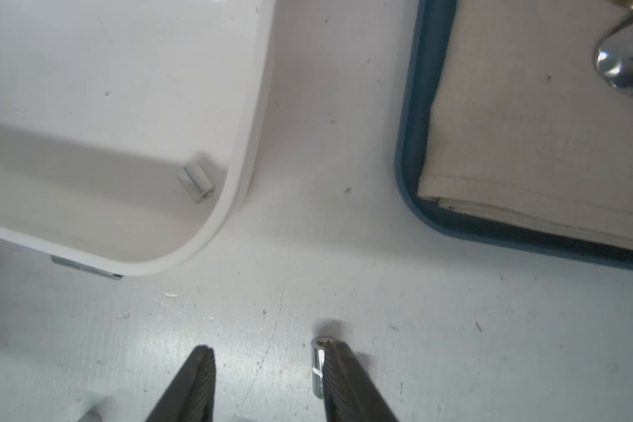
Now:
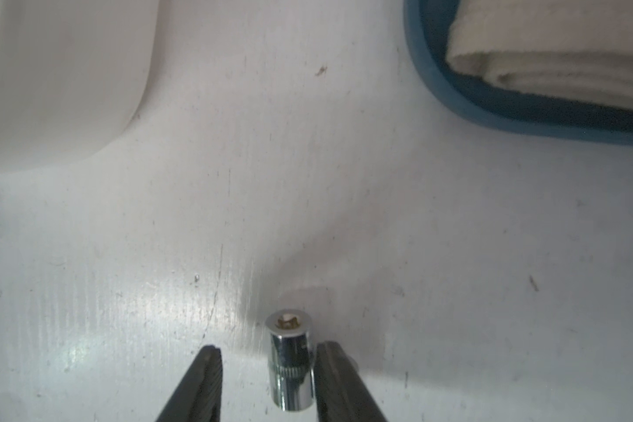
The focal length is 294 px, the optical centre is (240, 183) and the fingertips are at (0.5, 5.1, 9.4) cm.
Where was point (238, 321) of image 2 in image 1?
[291, 342]
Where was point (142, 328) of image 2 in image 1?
[225, 345]
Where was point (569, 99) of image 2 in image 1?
[485, 219]
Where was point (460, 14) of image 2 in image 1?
[423, 174]
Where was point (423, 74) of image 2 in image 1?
[404, 198]
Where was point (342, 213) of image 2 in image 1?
[359, 275]
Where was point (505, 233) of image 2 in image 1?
[459, 293]
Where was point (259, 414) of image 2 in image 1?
[301, 410]
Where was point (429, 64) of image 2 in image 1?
[406, 195]
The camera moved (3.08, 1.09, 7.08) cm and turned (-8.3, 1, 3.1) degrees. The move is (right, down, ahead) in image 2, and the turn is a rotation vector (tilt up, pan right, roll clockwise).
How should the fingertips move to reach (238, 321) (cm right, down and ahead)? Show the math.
Match in image 1: (291, 342)
Lens distortion: small
With the camera's turn undone = (291, 342) rotated by (8.3, -1, -3.1) degrees = (290, 288)
Shift in x = 290 − 238 = 52 px
Pixels from centre = 290 − 240 = 50 px
Depth = (focal length × move right − pixels from centre × move ahead) ÷ shift = (294 × 3.08 − 50 × 7.08) ÷ 52 = (905.52 − 354) ÷ 52 = 551.52 ÷ 52 = 10.6 cm
Right of the camera ≈ -0.1 cm
Down from the camera ≈ 4.6 cm
From the fingertips = (right, down, depth) − fingertips = (-0.1, 4.6, 10.6) − (0.5, 5.1, 9.4) = (-0.6, -0.5, 1.2) cm
Is that point where the fingertips would close? maybe
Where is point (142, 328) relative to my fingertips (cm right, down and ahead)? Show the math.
Match in image 1: (225, 345)
Lens distortion: small
With the camera's turn undone = (225, 345) rotated by (8.3, -1, -3.1) degrees = (228, 294)
Shift in x = 228 − 142 = 86 px
Pixels from centre = 228 − 240 = -12 px
Depth = (focal length × move right − pixels from centre × move ahead) ÷ shift = (294 × 3.08 − (-12) × 7.08) ÷ 86 = (905.52 − (-84.96)) ÷ 86 = 990.48 ÷ 86 = 11.5 cm
Right of the camera ≈ -3.8 cm
Down from the camera ≈ 5.3 cm
From the fingertips = (right, down, depth) − fingertips = (-3.8, 5.3, 11.5) − (0.5, 5.1, 9.4) = (-4.3, 0.2, 2.1) cm
Is that point where the fingertips would close? no
